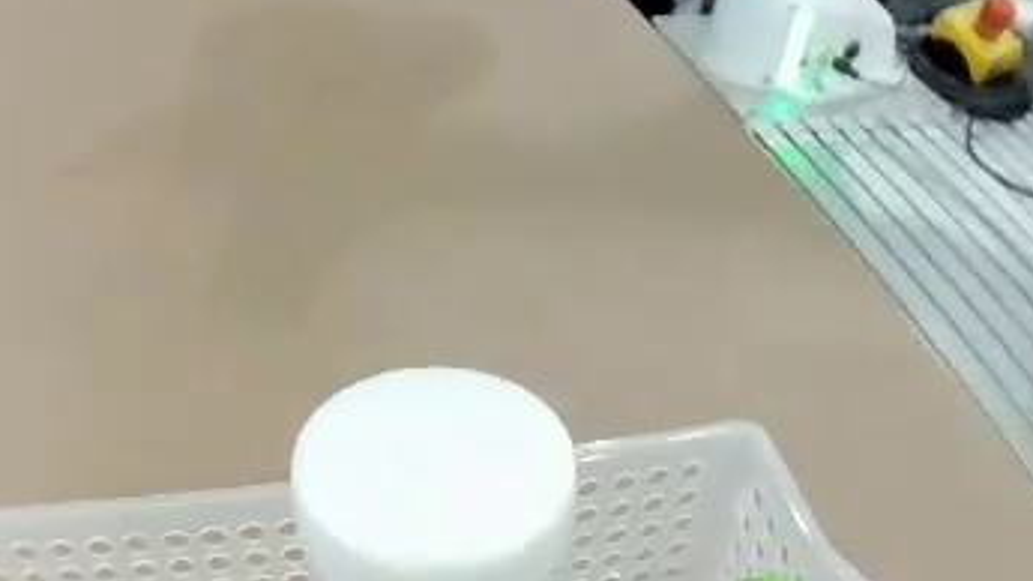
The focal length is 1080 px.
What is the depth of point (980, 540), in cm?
39.1
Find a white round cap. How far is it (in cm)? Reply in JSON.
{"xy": [432, 483], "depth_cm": 17.4}
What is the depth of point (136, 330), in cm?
49.5
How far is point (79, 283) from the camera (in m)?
0.526
